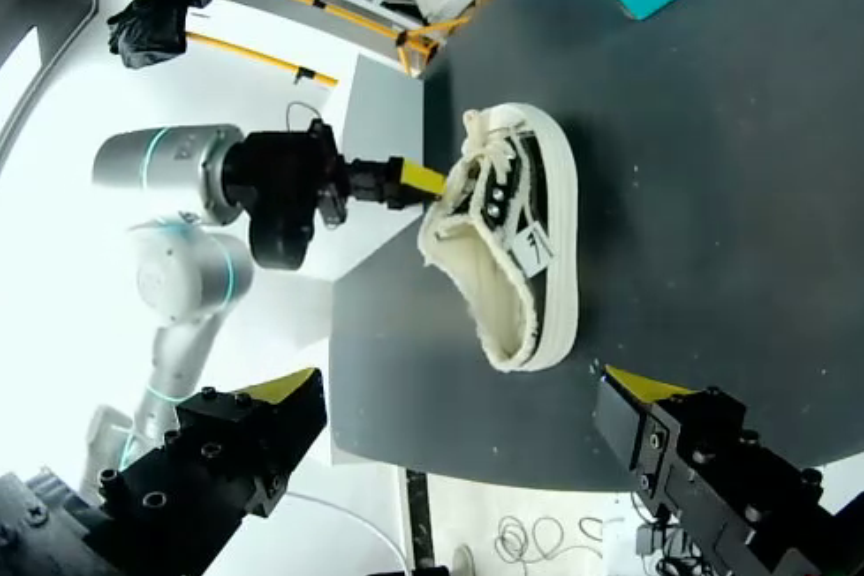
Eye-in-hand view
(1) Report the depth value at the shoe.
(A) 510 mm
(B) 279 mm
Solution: B
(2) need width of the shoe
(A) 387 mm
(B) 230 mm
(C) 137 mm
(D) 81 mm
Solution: C
